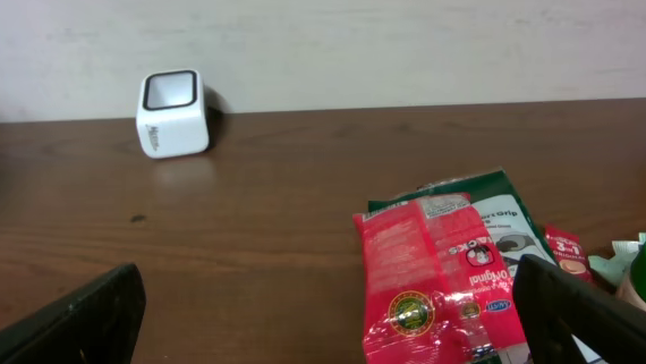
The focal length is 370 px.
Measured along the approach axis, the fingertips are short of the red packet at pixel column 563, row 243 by 0.19 m.
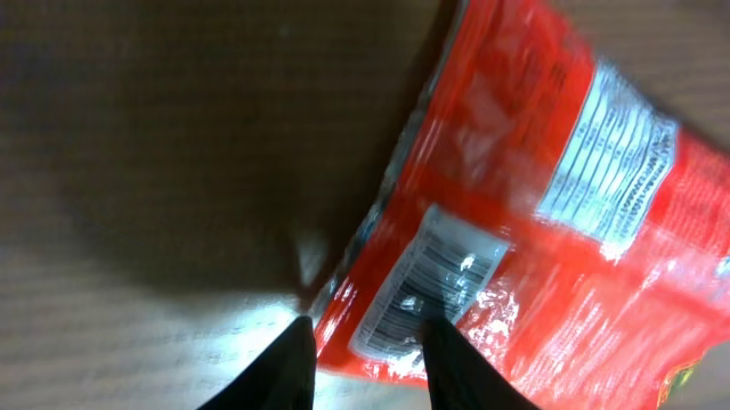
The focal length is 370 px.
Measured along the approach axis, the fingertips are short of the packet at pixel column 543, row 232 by 0.02 m.
